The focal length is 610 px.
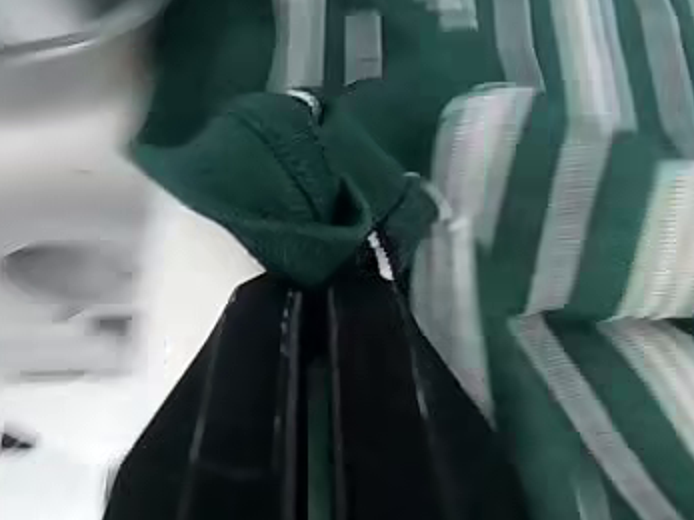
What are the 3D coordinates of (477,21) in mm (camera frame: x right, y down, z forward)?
(35, -65, 171)

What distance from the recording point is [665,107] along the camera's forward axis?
0.541 feet

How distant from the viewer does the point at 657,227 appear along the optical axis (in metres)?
0.121

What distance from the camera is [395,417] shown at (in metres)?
0.063

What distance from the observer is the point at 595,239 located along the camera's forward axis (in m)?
0.119

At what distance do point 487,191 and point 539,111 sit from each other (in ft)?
0.077

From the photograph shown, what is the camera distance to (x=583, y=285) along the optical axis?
0.119 meters

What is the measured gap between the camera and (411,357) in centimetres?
6.9

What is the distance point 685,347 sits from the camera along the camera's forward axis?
0.126 metres

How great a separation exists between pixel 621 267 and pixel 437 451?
7.5 centimetres

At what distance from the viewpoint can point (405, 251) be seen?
0.343ft

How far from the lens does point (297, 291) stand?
80 mm

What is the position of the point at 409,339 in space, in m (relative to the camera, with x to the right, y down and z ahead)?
(0.007, 0.009, 0.072)

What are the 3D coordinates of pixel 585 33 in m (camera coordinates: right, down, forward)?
(0.065, -0.062, 0.174)

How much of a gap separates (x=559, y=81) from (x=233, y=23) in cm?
8.6
